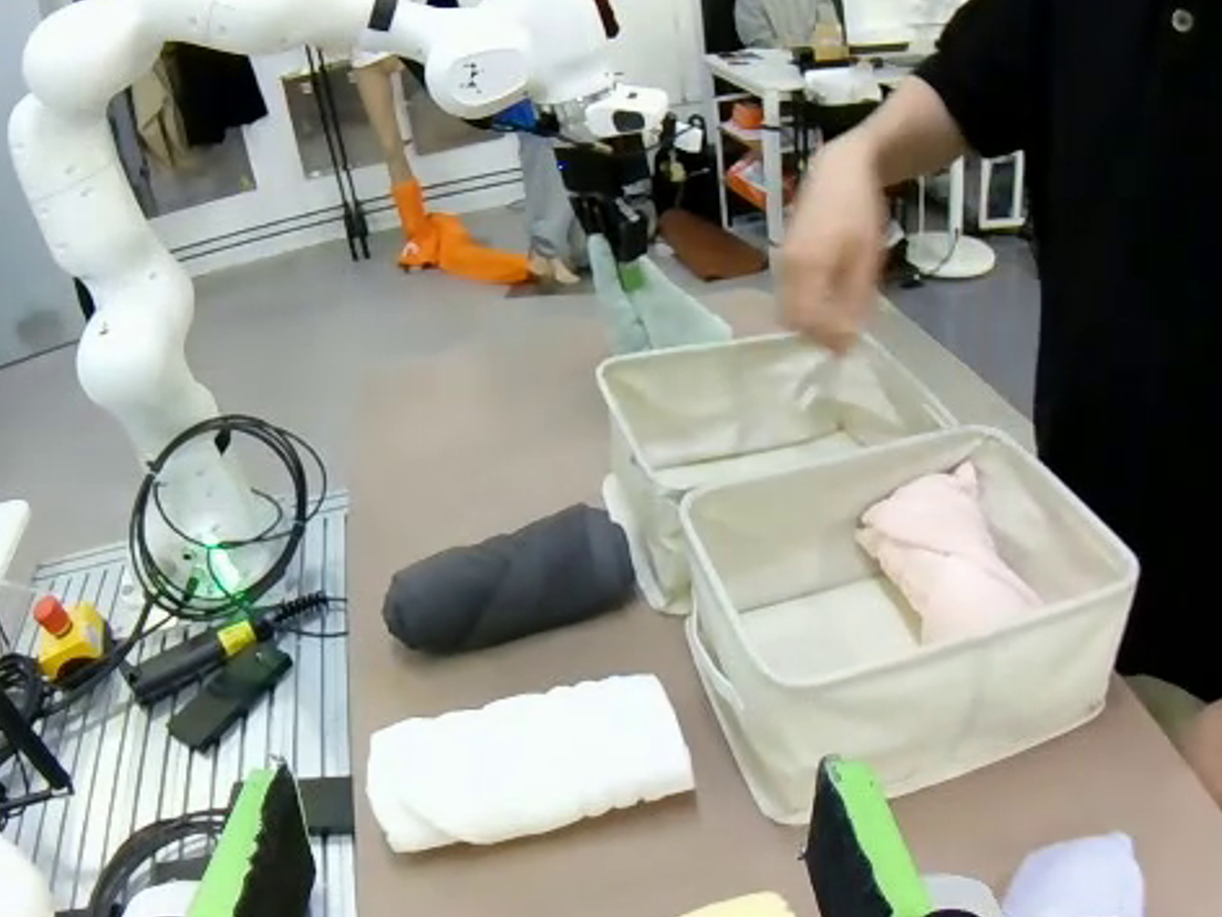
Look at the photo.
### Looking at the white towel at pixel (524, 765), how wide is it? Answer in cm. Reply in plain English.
About 9.5 centimetres, judging by the image.

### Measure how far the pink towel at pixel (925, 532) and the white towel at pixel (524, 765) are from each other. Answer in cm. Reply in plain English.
It's about 35.6 centimetres.

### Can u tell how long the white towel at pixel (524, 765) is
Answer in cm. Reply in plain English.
Estimated 21.2 centimetres.

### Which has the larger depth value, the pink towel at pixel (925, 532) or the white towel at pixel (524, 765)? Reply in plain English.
The farther one is the pink towel.

